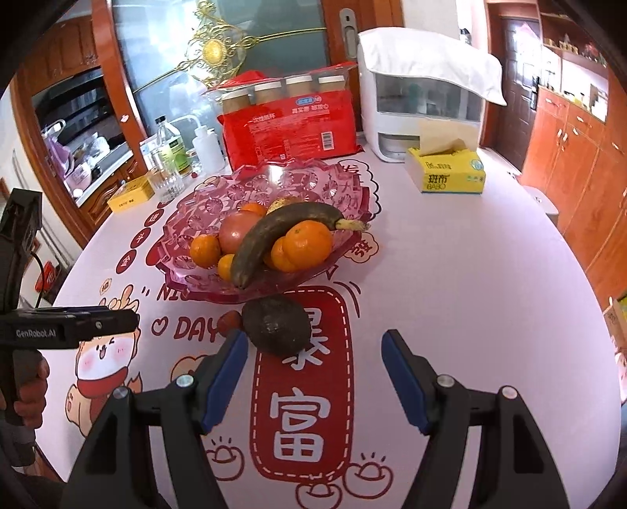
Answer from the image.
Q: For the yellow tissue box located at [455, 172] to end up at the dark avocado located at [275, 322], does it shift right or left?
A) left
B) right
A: A
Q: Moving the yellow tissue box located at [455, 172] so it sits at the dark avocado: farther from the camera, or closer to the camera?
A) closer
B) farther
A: A
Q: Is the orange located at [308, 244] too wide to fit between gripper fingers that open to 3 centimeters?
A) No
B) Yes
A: B
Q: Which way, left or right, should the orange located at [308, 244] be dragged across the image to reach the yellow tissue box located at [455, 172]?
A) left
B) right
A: B
